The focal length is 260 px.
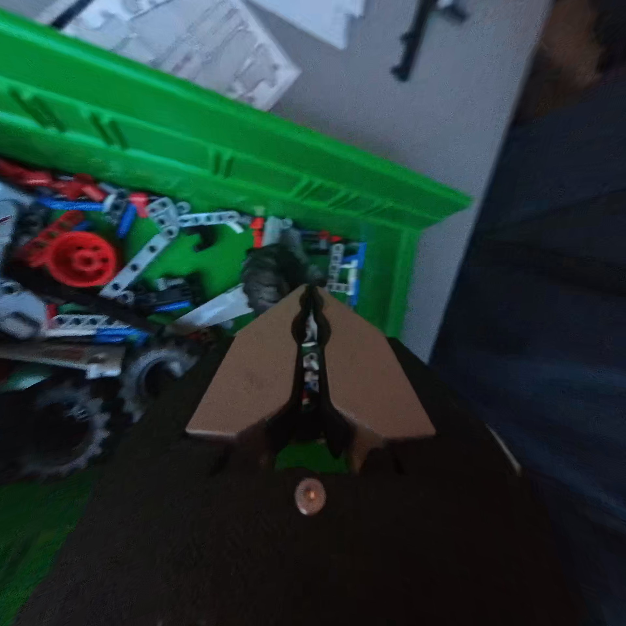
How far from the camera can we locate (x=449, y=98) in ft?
0.843

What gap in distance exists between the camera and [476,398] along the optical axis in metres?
0.265

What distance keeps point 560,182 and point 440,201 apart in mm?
202

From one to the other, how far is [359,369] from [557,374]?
22.1cm

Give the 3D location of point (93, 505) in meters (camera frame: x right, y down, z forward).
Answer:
(-0.043, 0.038, 0.052)

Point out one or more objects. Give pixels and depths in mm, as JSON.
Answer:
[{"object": "grey holed beam", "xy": [142, 264], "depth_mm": 169}, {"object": "black tyre", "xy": [274, 274], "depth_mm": 159}, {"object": "green bin", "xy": [237, 142], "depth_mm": 117}, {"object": "red wheel hub", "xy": [83, 260], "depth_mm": 155}, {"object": "bigger tyre", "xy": [64, 437], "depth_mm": 154}]

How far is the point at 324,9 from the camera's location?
200 millimetres

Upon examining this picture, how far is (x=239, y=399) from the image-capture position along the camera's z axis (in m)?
0.073

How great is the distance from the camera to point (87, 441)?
0.482 ft

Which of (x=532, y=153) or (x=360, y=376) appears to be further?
(x=532, y=153)

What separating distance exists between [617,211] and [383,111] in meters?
0.211

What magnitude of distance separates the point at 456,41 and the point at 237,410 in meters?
0.372

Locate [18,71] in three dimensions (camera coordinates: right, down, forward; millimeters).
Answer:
(-100, -82, 89)

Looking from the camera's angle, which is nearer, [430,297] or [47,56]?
[47,56]

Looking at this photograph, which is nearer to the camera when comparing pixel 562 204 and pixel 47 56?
pixel 47 56

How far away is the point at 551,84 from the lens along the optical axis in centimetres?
34.9

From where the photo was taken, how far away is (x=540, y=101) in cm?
34.1

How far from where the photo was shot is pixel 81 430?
0.525 ft
